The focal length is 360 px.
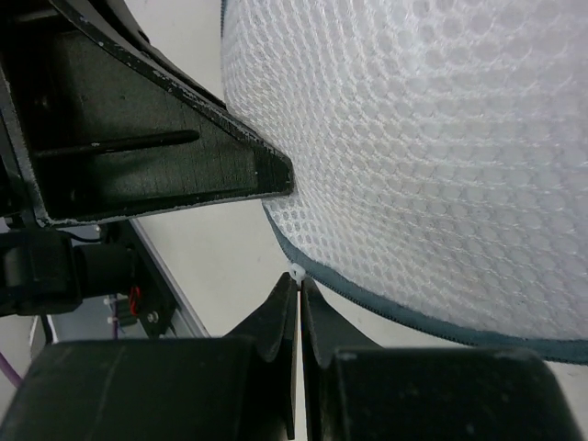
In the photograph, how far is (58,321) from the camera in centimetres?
71.1

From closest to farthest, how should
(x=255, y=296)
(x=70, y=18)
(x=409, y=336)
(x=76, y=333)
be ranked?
(x=70, y=18) < (x=409, y=336) < (x=255, y=296) < (x=76, y=333)

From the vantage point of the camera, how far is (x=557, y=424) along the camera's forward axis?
31mm

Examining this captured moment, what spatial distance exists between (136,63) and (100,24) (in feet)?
0.067

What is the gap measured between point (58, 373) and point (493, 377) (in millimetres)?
40

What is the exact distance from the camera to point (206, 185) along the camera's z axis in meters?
0.123

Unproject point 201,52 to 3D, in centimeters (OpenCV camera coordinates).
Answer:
(-9.2, -17.5, 35.2)

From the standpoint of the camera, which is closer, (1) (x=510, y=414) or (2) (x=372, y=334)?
(1) (x=510, y=414)

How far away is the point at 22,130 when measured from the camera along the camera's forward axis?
0.353 feet

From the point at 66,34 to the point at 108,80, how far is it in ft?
0.055

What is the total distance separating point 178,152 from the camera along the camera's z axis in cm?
12.0

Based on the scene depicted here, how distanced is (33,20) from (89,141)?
3.6 centimetres

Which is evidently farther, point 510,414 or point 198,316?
point 198,316

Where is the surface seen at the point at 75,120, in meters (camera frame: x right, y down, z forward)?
(-0.071, -0.036, 0.116)

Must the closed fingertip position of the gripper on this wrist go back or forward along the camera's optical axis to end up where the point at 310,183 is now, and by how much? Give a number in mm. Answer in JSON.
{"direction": "back", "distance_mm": 40}

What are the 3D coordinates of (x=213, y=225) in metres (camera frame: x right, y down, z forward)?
(-0.080, -0.007, 0.353)

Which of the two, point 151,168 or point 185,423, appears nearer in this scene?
point 185,423

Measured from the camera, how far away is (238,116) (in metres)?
0.136

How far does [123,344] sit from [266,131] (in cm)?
10.1

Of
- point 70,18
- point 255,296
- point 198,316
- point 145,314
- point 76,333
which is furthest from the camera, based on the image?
point 76,333

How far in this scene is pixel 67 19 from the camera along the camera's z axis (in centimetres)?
10.6

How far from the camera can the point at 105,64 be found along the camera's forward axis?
0.112m

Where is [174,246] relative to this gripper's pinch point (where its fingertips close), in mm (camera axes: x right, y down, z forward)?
(-135, -2, 257)

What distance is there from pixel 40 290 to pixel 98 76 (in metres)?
0.313

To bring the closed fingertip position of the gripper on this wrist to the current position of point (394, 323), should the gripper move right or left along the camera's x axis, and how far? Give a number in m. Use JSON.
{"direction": "right", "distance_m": 0.062}

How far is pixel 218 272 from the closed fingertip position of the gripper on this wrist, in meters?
0.217

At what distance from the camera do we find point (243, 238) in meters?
0.322
